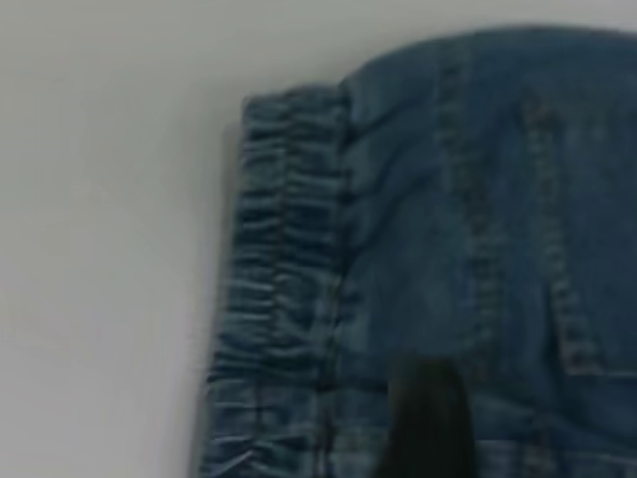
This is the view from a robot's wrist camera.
Could you estimate how far the spot at (x=396, y=101) is from the camera?
A: 885 mm
B: 429 mm
B

Could you estimate how far the waistband at pixel (x=275, y=343) is from the camera?
A: 385 mm
B: 587 mm
A

Could you estimate how far the spot at (x=576, y=323) is from the camera?
A: 283 mm
B: 641 mm
C: 426 mm
C

Could you estimate how far the spot at (x=585, y=202) is from the camera?
A: 225 mm
B: 901 mm
C: 451 mm
D: 1803 mm
C

Could you estimate how far the spot at (x=587, y=40) is from the camera?
A: 256 mm
B: 479 mm
B

